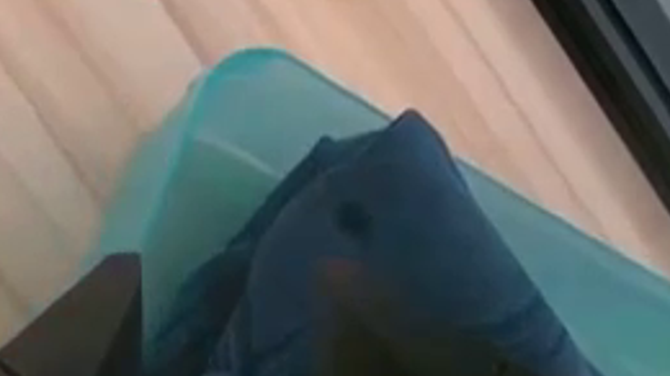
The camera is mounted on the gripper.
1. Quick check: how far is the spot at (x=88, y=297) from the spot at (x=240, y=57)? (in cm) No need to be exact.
13 cm
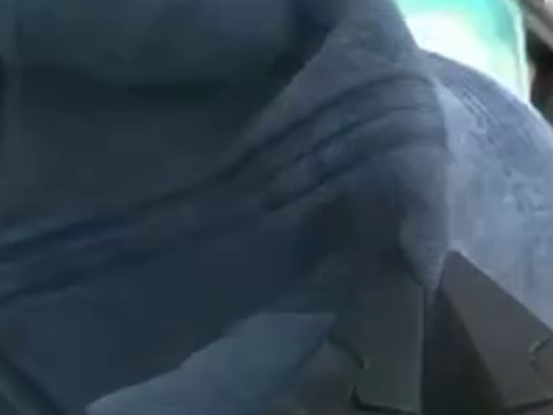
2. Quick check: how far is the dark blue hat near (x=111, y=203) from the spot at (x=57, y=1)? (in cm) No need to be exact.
4 cm
